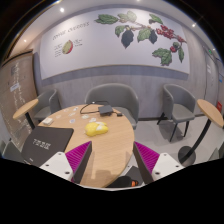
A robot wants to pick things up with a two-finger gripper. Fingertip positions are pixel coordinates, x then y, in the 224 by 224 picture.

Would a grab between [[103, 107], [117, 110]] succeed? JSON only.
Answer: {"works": false, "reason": "slips"}

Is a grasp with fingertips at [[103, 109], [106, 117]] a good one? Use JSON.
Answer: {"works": true}

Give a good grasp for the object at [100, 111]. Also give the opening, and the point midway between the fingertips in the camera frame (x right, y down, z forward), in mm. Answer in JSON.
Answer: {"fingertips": [[97, 114], [113, 111]], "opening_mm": 90, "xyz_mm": [-34, 6, 469]}

